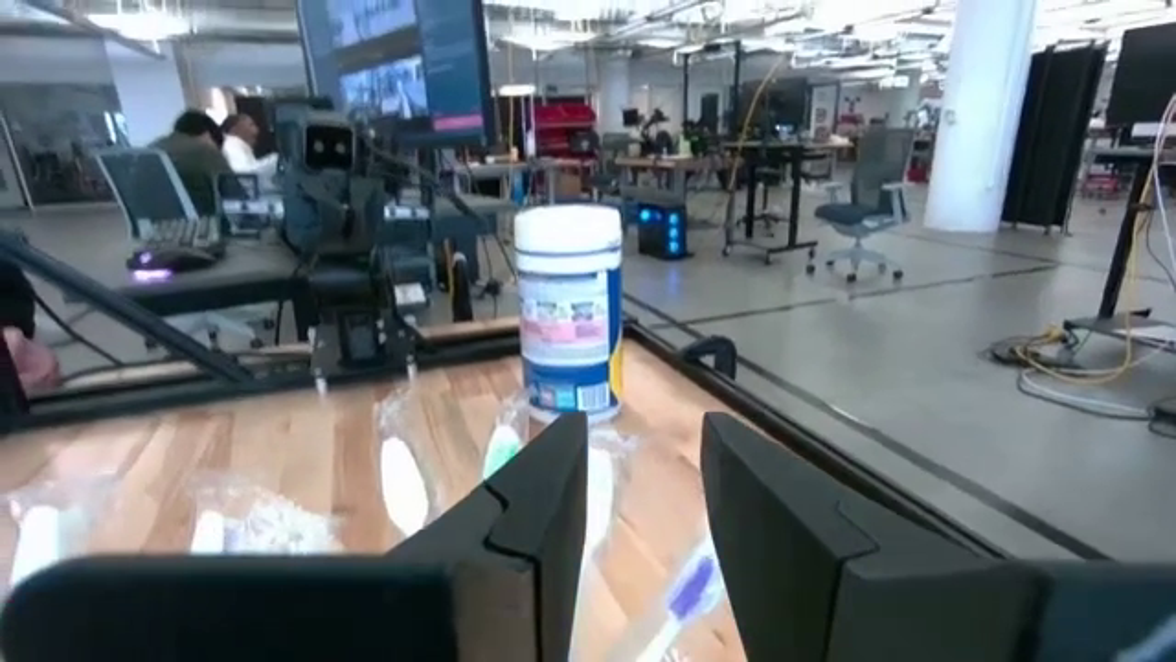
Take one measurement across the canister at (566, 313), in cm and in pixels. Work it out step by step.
True span: about 9.8 cm
Edge pixels: (520, 313), (620, 313)
Span in pixels = 620 - 520 = 100 px
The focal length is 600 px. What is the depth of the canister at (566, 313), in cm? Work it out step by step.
Depth = focal length * true span / span in pixels = 600 * 9.8 / 100 = 58.8 cm
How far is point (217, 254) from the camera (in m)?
1.147
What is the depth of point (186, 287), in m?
0.993
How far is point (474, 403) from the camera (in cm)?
67.8
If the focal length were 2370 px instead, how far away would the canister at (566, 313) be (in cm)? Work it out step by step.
Depth = focal length * true span / span in pixels = 2370 * 9.8 / 100 = 232.3 cm
